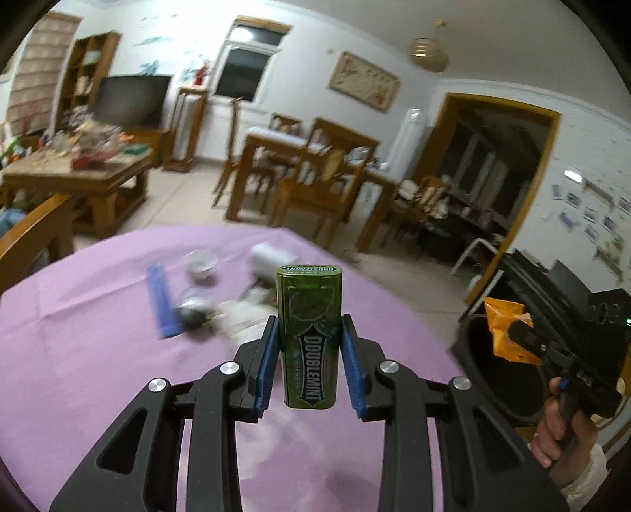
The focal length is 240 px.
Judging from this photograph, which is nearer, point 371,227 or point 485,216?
point 371,227

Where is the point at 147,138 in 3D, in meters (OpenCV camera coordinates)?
(-2.067, -1.612, 2.305)

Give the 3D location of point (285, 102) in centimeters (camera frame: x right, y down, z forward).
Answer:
(-35.1, -236.3, 299.1)

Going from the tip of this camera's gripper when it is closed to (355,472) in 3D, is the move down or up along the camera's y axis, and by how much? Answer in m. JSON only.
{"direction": "down", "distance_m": 0.141}

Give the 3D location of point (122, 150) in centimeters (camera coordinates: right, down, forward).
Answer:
(-147.6, -89.9, 135.2)

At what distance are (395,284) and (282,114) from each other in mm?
2823

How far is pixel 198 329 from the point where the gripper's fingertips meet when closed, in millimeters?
153

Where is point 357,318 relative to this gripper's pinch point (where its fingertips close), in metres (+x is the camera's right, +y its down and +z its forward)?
(0.066, 0.040, 0.197)

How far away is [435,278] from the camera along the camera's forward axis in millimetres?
2675

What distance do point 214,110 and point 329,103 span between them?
1685 millimetres

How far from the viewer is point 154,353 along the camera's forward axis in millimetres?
182

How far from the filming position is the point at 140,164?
5.016ft

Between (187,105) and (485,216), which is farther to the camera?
(485,216)

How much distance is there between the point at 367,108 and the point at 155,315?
158.80 inches

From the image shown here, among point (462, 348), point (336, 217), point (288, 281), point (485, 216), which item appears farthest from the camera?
point (485, 216)

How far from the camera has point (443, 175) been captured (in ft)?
13.186

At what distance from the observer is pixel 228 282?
0.301 metres

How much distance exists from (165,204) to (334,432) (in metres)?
2.349

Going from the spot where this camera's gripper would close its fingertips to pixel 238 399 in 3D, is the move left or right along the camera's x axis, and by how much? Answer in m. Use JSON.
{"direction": "left", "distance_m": 0.022}

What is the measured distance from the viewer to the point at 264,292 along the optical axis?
0.309 metres

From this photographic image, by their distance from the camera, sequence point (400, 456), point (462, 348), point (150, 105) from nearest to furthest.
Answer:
point (400, 456) < point (462, 348) < point (150, 105)

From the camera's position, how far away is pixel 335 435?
0.585 feet

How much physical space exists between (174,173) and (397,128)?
3.466 m

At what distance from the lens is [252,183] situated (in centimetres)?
302.3

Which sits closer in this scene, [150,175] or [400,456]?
[400,456]

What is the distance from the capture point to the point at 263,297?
301 millimetres

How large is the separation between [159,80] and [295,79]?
1921 mm
